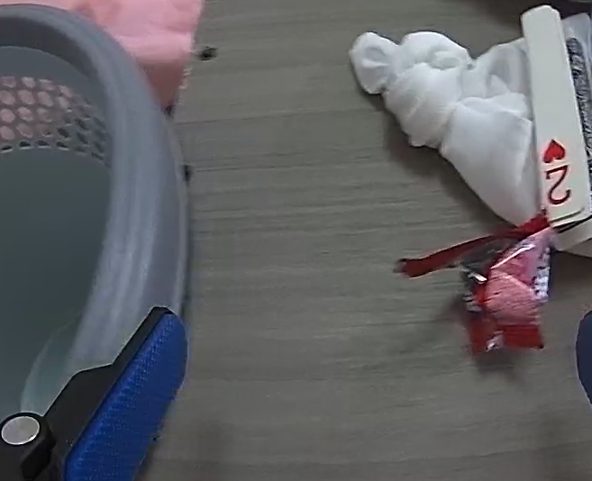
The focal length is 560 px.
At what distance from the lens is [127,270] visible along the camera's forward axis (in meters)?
0.141

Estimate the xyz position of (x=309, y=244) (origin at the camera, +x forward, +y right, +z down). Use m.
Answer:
(0.168, 0.004, 0.001)

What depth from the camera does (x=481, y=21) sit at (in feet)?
0.655

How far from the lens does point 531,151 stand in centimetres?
14.5

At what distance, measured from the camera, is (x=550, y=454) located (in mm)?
128

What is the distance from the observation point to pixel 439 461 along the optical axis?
0.439ft

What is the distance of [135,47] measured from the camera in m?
0.369

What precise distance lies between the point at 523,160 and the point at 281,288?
0.258 feet

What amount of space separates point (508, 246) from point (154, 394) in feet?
0.308

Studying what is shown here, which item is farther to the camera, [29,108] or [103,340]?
[29,108]

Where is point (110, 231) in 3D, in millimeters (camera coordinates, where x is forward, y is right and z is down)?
(147, -51, -1)

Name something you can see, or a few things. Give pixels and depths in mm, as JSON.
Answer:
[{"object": "grey wooden table", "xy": [334, 423], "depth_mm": 143}, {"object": "white cloth", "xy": [451, 99], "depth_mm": 157}, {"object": "card pack", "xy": [564, 126], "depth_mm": 141}, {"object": "red candy wrapper", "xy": [505, 288], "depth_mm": 129}]

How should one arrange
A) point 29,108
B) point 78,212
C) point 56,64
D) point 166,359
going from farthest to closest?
point 78,212 → point 29,108 → point 56,64 → point 166,359

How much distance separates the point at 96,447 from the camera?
82 mm

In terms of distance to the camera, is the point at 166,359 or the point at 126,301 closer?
the point at 166,359

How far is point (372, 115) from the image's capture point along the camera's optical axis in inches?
7.35

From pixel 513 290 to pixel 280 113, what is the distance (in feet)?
0.344

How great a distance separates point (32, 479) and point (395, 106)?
0.141 m
